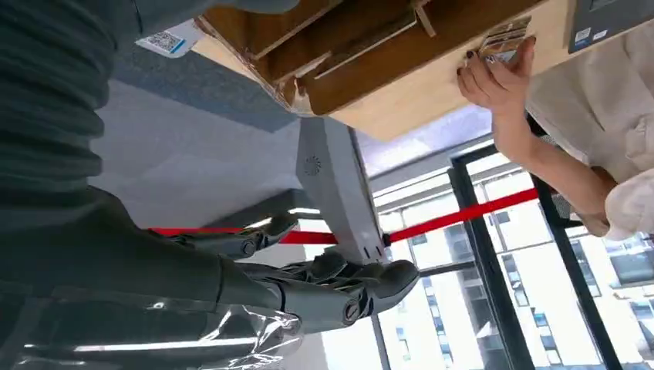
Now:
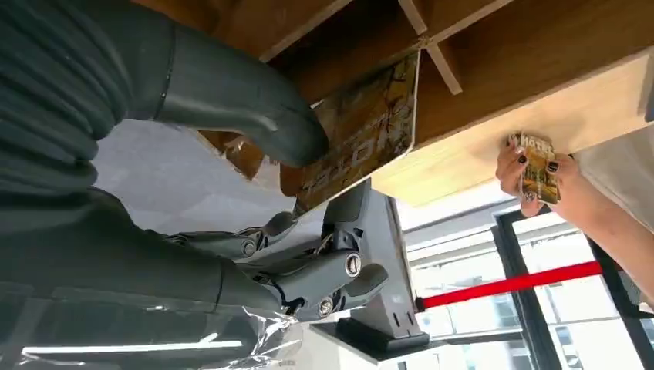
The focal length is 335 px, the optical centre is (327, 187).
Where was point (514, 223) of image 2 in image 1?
[468, 165]
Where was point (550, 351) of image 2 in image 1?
[498, 274]
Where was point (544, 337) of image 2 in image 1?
[493, 263]
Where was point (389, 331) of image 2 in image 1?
[360, 261]
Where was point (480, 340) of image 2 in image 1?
[439, 271]
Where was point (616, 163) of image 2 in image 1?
[552, 96]
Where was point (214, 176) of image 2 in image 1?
[177, 132]
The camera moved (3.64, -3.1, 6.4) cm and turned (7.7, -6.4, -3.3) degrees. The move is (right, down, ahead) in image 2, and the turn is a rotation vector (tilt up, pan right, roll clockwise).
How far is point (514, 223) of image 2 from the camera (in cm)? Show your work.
Same point in image 1: (468, 165)
Lens distortion: small
Without the rotation = (468, 165) rotated by (-7.7, 6.4, 3.3) degrees = (515, 220)
Parallax in y = 220 − 223 = -3 px, too small to triangulate
Depth by eye ≈ 343.6 cm
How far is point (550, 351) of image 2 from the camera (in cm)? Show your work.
Same point in image 1: (498, 274)
Lens distortion: small
Without the rotation = (498, 274) rotated by (-7.7, 6.4, 3.3) degrees = (551, 344)
Parallax in y = 344 − 351 = -7 px, too small to triangulate
Depth by eye ≈ 277.3 cm
